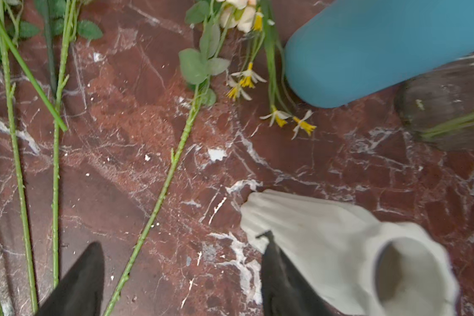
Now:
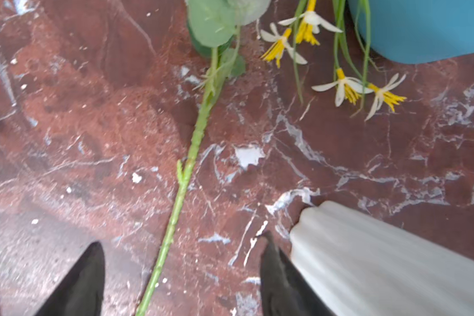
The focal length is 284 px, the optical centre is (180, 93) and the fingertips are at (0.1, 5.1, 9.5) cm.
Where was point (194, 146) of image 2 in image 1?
[182, 141]
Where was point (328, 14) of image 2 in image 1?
[261, 72]
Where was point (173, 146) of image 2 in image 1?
[170, 142]
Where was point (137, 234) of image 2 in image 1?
[144, 192]
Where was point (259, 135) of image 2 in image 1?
[224, 142]
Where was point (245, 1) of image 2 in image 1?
[215, 62]
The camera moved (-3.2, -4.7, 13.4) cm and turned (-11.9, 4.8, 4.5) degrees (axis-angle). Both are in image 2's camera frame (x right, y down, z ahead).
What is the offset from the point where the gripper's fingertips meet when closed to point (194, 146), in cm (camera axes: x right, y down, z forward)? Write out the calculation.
Match in image 1: (182, 141)
Lens distortion: small
With the camera's turn undone = (182, 141) rotated by (11.9, -4.8, -4.5) degrees = (160, 82)
Disparity in y = 82 - 146 = -64 px
Pixels from centre = 82 - 93 = -11 px
Depth = (focal length · move down - pixels from centre · move ahead) / disparity = (284 · (-4.7) - (-11) · 13.4) / (-64) = (-1334.8 - (-147.4)) / (-64) = -1187.4 / (-64) = 18.6 cm
Right of the camera ≈ 0.9 cm
Down from the camera ≈ 3.2 cm
From the fingertips = (right, down, depth) - fingertips = (0.9, 3.2, 18.6) - (0.1, 5.1, 9.5) = (0.8, -1.9, 9.1) cm
Between the fingers? no
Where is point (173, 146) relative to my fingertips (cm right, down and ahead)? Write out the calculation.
Match in image 1: (170, 142)
Lens distortion: small
With the camera's turn undone = (170, 142) rotated by (11.9, -4.8, -4.5) degrees = (148, 84)
Disparity in y = 84 - 146 = -62 px
Pixels from centre = 84 - 93 = -9 px
Depth = (focal length · move down - pixels from centre · move ahead) / disparity = (284 · (-4.7) - (-9) · 13.4) / (-62) = (-1334.8 - (-120.6)) / (-62) = -1214.2 / (-62) = 19.6 cm
Right of the camera ≈ -0.5 cm
Down from the camera ≈ 3.4 cm
From the fingertips = (right, down, depth) - fingertips = (-0.5, 3.4, 19.6) - (0.1, 5.1, 9.5) = (-0.6, -1.7, 10.1) cm
Between the fingers? no
